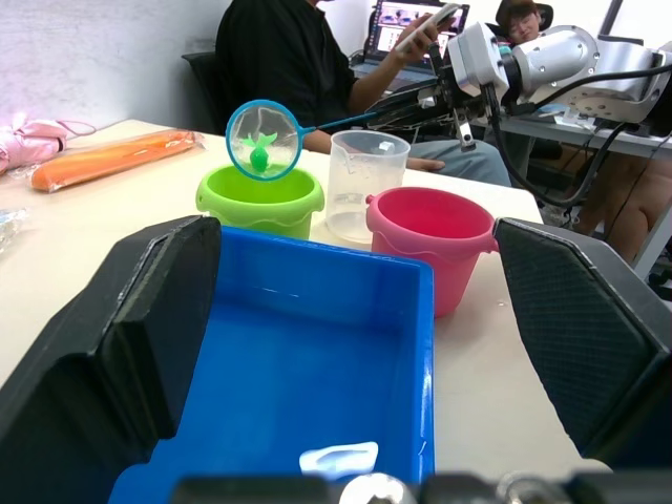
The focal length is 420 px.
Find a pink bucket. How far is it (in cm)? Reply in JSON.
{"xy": [433, 226], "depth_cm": 41.1}
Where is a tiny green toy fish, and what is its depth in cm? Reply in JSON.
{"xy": [259, 156], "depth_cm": 38.6}
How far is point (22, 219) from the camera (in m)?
0.46
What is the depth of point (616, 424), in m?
0.06
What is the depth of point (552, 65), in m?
0.37
